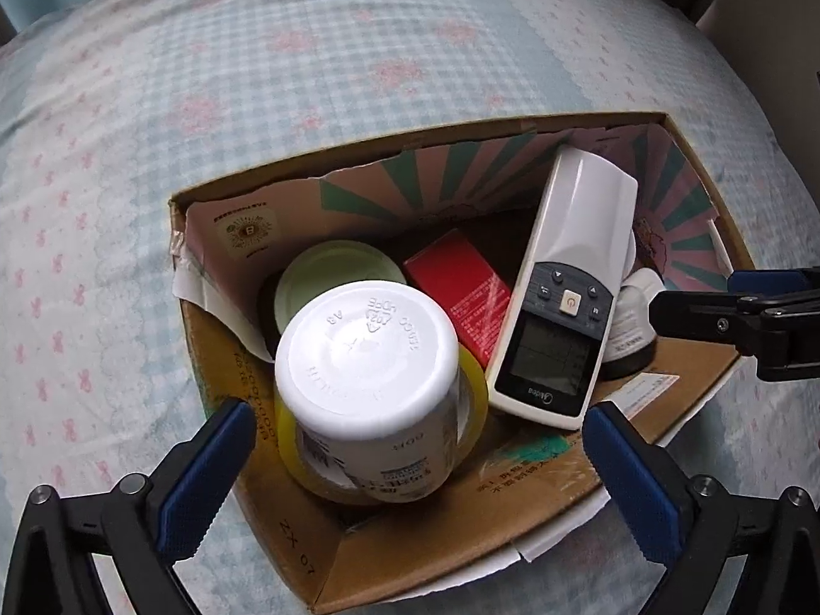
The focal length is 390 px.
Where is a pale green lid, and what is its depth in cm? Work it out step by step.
Location: (324, 266)
Edges: (274, 299), (383, 254)
Apparent size = sqrt((383 - 274)^2 + (299 - 254)^2) = 118 px
Physical size: about 5.9 cm
Distance from the camera = focal length * physical size / apparent size = 390 * 5.9 / 118 = 19.5 cm
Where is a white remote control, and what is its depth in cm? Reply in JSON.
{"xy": [548, 351], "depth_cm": 18.5}
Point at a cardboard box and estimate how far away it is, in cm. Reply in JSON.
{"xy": [338, 559], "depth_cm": 14.2}
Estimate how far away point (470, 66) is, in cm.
32.7
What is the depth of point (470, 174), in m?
0.212
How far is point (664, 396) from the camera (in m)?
0.171
